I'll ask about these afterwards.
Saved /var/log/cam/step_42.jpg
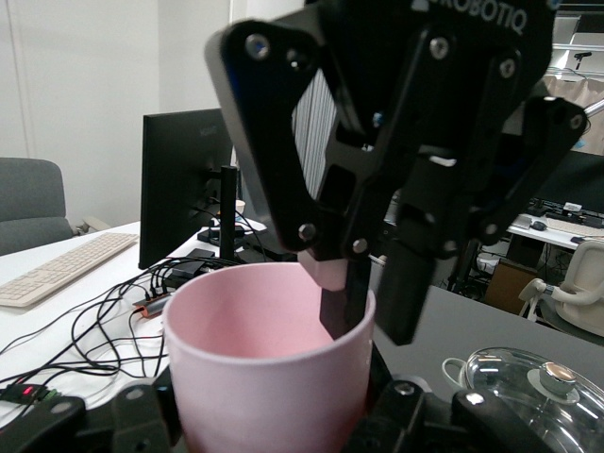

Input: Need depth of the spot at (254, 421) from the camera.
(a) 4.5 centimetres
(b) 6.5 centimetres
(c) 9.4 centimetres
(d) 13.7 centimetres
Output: (c)
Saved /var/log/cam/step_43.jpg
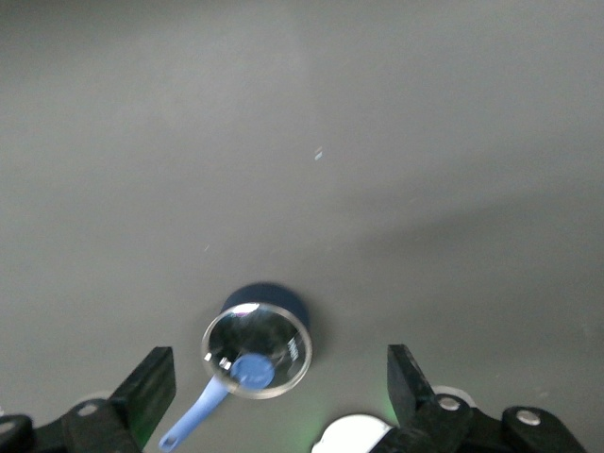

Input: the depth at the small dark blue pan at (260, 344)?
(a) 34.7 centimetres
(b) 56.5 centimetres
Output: (b)
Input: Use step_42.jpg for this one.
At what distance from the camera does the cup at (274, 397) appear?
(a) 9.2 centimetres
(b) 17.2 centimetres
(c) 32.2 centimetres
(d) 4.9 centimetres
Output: (a)
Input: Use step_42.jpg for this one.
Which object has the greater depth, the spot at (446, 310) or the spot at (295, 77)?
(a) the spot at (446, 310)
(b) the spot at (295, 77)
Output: (a)
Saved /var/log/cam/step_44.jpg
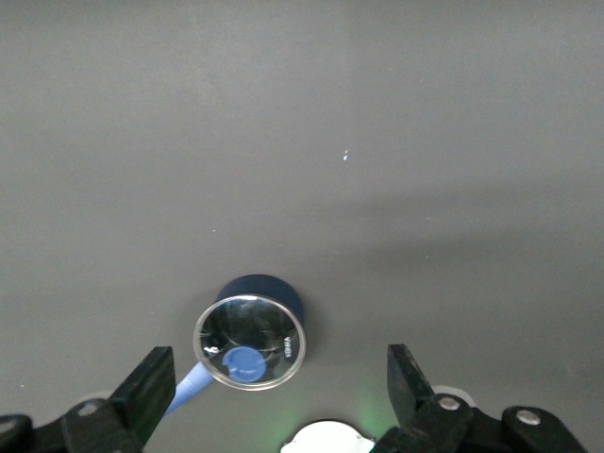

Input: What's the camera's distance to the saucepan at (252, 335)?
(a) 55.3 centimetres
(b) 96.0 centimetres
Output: (a)
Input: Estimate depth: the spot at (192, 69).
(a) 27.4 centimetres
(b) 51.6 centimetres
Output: (b)
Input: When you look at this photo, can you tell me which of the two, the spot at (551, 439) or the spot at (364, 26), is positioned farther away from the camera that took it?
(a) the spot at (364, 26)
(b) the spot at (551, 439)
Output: (a)
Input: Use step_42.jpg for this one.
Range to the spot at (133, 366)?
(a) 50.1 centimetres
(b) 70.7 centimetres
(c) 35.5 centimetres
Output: (b)
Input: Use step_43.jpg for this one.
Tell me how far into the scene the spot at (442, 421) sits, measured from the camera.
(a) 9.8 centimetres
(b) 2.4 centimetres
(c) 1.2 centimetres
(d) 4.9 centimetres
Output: (a)
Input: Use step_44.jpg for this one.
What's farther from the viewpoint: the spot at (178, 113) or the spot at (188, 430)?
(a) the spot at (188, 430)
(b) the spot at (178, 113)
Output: (a)
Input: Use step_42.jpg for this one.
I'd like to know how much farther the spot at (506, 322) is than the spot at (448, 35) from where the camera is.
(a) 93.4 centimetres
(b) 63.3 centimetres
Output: (a)
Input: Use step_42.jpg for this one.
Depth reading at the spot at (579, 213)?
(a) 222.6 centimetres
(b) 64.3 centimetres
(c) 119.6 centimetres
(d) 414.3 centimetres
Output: (a)
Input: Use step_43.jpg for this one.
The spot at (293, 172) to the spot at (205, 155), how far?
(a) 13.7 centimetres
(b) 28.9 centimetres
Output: (a)
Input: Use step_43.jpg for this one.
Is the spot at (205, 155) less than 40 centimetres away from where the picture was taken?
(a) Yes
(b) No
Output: (b)
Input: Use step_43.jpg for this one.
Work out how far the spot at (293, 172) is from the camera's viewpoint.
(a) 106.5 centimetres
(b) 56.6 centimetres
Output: (b)
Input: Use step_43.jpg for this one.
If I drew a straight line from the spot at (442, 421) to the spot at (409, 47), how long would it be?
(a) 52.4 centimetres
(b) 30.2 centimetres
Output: (a)
